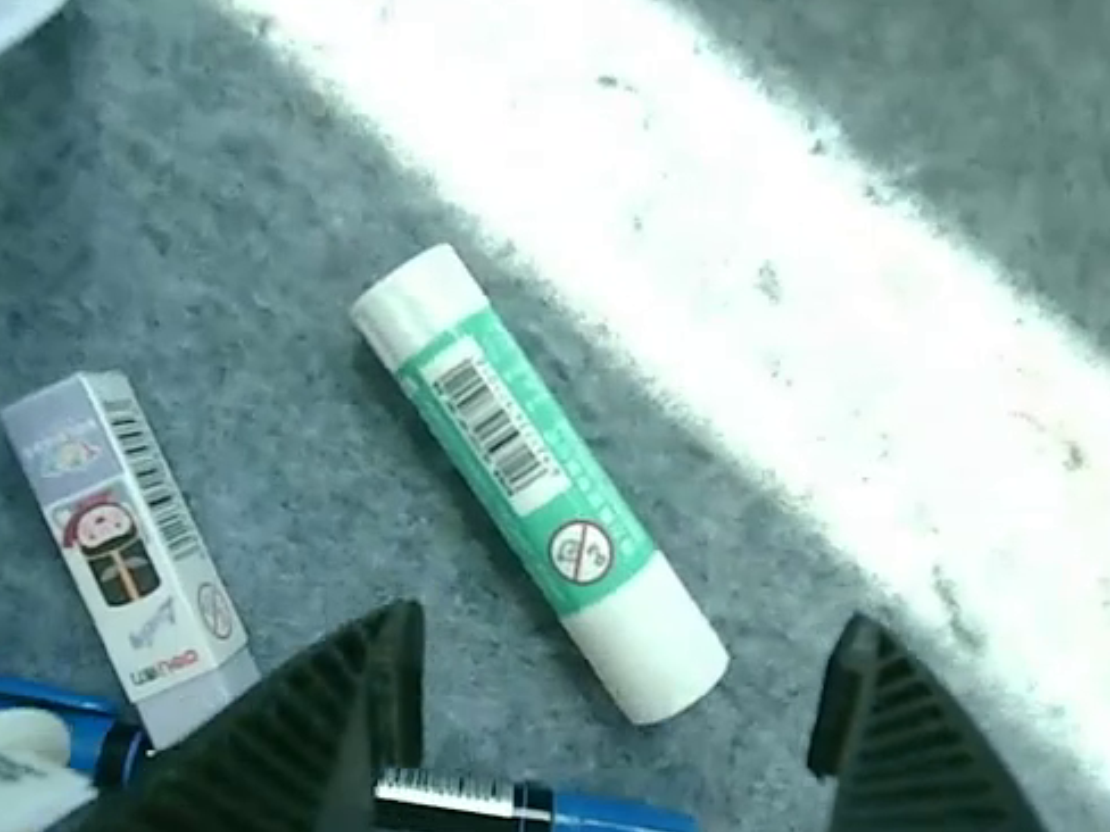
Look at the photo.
[request] Do you know how wide the green-and-white glue stick is?
[reply] 19 mm
[request] how far apart the small boxed eraser at (128, 537) and the green-and-white glue stick at (542, 480)
[reply] 65 mm
[request] What is the real-world size of the green-and-white glue stick at its longest?
[reply] 82 mm
[request] What's the distance to the green-and-white glue stick from the camera position?
[reply] 157 mm
[request] In this picture, how far from the camera is the small boxed eraser?
[reply] 160 mm
[request] The blue pen — depth?
[reply] 170 mm
